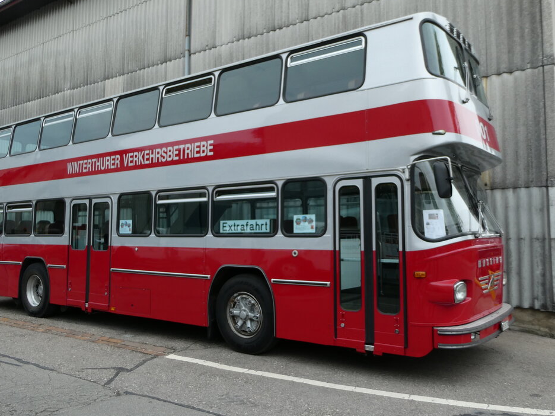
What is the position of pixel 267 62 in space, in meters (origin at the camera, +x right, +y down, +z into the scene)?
(-0.14, -1.99, 7.04)

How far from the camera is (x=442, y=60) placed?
19.5ft

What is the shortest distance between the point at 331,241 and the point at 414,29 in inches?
101

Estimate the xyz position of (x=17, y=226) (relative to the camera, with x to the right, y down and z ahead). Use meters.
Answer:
(-5.34, 0.37, 10.44)

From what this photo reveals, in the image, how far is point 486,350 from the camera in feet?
23.6

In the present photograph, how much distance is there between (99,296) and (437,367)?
558 centimetres

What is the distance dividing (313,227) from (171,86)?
141 inches

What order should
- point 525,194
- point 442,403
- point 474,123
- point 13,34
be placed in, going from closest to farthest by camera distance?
point 442,403, point 474,123, point 525,194, point 13,34

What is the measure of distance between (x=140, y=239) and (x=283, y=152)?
10.0 ft

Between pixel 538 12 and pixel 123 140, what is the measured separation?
23.8 feet

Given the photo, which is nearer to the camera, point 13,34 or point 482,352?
point 482,352

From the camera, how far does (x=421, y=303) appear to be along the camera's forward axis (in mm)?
5434

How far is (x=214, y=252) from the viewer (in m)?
7.19

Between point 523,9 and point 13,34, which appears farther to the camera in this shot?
point 13,34

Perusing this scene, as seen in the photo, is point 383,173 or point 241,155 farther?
point 241,155

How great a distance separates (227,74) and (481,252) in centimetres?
417

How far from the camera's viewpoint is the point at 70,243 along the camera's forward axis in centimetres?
934

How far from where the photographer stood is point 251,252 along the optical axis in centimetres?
679

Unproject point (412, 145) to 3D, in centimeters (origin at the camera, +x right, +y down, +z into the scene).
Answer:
(144, -67, 559)

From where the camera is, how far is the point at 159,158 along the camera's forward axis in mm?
8008

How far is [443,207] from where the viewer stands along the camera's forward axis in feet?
18.2

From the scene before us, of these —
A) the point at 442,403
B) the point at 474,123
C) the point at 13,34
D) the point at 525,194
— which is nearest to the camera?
the point at 442,403

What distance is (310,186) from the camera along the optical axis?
20.8 feet
